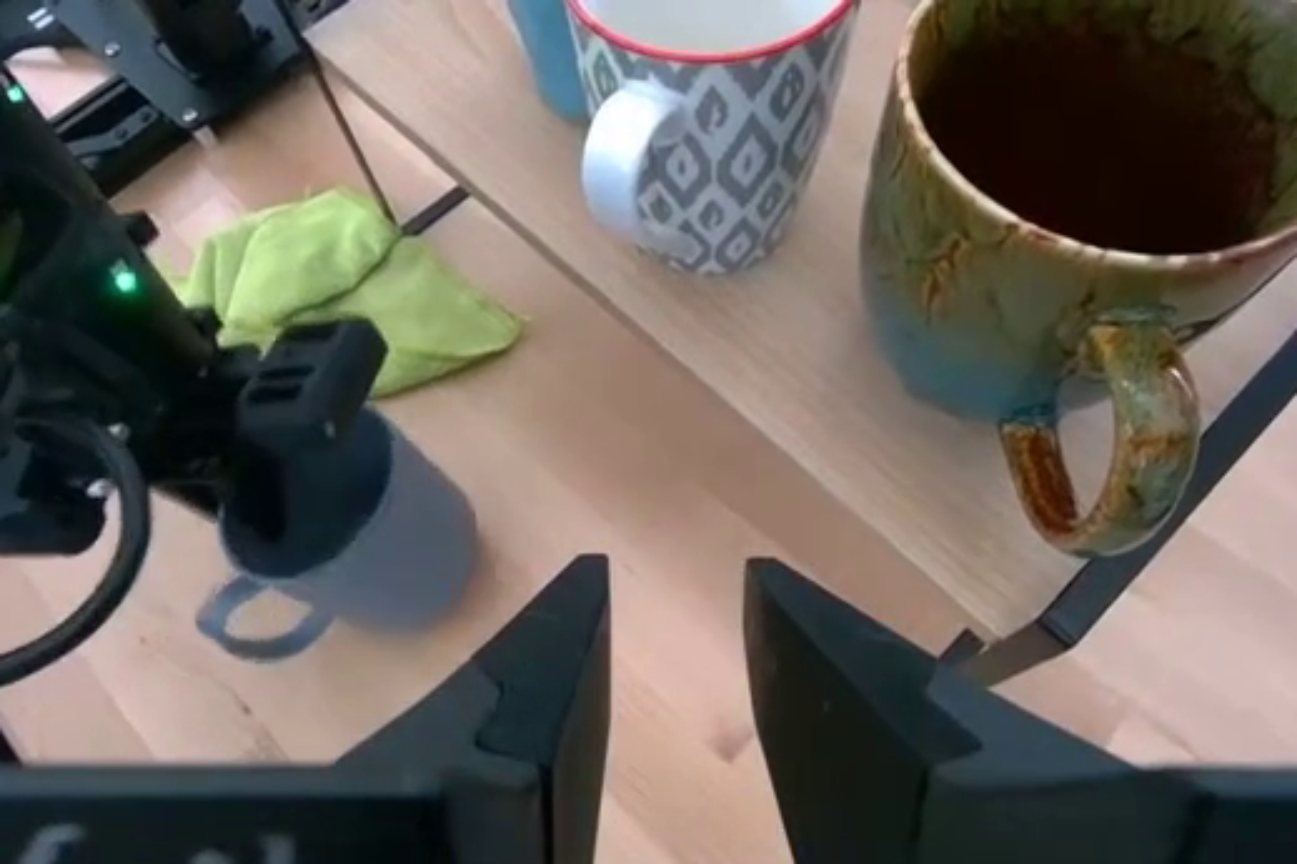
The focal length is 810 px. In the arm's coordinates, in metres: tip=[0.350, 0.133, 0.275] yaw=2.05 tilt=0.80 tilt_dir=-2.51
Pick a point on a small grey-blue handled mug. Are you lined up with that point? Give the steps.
Small grey-blue handled mug: at (364, 539)
Going straight down, the gripper lands at: (733, 748)
Gap right in the picture: about -0.134 m
Gap up in the picture: about 0.068 m
Picture right, in the arm's axes = (cos(yaw), sin(yaw)) = (cos(2.05), sin(2.05)) = (-0.461, 0.887)
Picture up, in the arm's axes = (-sin(yaw), cos(yaw)) = (-0.887, -0.461)
Move = gap right * picture right + gap up * picture up = -0.134 * (-0.461, 0.887) + 0.068 * (-0.887, -0.461) = (0.001, -0.150) m
Goal = tip + move = (0.350, 0.133) + (0.001, -0.150) = (0.351, -0.017) m
Distance to move = sqrt(0.001^2 + (-0.150)^2) = 0.150 m
Lined up (within 0.02 m)? 0.150 >= 0.02, so no
